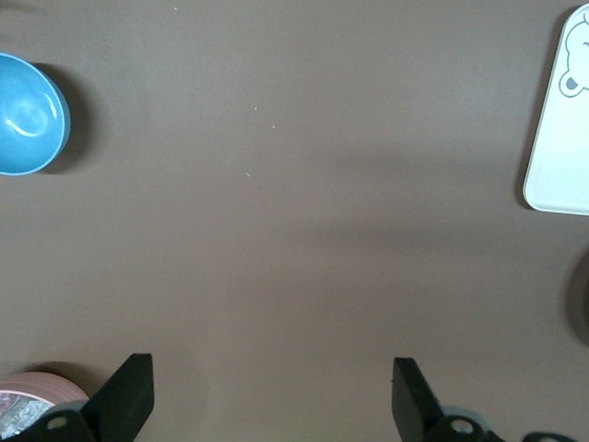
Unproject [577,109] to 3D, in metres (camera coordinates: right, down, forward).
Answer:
(0.381, -0.149, 0.539)

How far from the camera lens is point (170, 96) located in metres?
0.516

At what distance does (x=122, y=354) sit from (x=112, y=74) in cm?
39.2

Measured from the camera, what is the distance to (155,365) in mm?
609

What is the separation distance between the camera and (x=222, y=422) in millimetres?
639

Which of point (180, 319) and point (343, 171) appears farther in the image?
point (180, 319)

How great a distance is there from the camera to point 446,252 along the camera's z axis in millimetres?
585

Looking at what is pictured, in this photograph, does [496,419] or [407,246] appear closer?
[407,246]

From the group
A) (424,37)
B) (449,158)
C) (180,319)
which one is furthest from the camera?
(180,319)

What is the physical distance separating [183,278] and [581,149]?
58.1 cm

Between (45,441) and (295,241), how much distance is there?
47.8 cm

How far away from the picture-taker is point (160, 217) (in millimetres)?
554

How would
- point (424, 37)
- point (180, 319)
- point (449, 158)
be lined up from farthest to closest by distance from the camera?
point (180, 319), point (449, 158), point (424, 37)

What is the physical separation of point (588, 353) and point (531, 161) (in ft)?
1.113

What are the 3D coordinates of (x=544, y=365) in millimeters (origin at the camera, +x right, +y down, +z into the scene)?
(401, 232, 641)

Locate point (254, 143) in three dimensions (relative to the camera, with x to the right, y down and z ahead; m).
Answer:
(-0.053, -0.101, 0.535)

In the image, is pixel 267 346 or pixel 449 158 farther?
pixel 267 346

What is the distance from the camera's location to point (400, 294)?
598 mm

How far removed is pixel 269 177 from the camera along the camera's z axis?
547 millimetres

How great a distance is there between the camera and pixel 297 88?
20.49 inches

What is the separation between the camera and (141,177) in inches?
21.24

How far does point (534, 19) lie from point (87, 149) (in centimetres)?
59.5

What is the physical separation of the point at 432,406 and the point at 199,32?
0.502 metres
